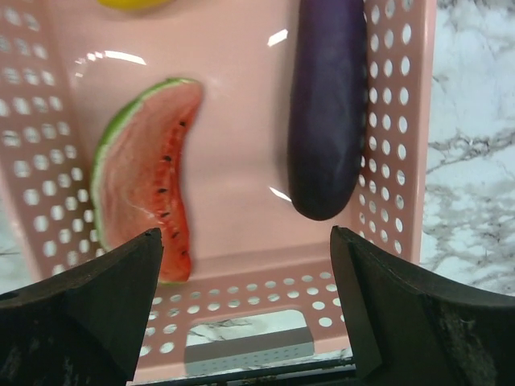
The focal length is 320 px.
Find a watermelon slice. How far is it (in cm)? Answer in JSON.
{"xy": [137, 199], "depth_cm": 20.6}
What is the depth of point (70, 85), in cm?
20.1
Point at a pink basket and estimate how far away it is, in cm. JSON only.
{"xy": [77, 56], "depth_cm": 20.0}
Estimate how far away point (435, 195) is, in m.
0.265
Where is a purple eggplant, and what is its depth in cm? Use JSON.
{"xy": [327, 108], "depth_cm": 18.9}
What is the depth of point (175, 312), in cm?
21.9
